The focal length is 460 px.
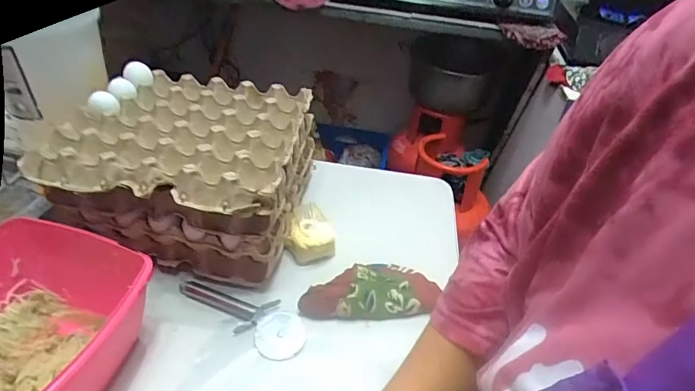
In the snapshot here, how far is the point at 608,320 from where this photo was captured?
196 mm

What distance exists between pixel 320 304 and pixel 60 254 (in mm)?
310

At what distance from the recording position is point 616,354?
18.7 centimetres

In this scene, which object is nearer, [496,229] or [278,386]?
[496,229]

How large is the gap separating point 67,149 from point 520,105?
124.7cm

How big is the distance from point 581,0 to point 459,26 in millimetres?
389

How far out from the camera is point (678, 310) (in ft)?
0.557

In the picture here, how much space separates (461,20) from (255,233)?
901 millimetres

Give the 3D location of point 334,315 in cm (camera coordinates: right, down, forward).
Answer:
(-1.6, 15.6, 59.4)

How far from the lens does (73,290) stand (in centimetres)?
55.6

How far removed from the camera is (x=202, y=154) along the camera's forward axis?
545 millimetres

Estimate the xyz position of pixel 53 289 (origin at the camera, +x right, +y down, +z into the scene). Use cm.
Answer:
(-35.8, 11.4, 55.7)

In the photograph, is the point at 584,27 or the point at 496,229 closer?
the point at 496,229

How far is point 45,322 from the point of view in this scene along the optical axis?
0.535 metres

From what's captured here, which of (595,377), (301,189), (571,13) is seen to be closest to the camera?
(595,377)

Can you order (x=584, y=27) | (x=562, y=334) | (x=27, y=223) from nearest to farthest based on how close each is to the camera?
(x=562, y=334) → (x=27, y=223) → (x=584, y=27)

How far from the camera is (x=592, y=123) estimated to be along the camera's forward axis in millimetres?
228

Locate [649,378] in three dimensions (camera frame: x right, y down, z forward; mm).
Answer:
(104, 63, 158)

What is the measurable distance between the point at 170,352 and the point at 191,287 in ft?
0.290

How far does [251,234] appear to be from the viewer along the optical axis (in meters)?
0.561

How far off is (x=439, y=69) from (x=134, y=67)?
87.3cm

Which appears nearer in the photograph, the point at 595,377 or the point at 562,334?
the point at 595,377

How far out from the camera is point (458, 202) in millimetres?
1300
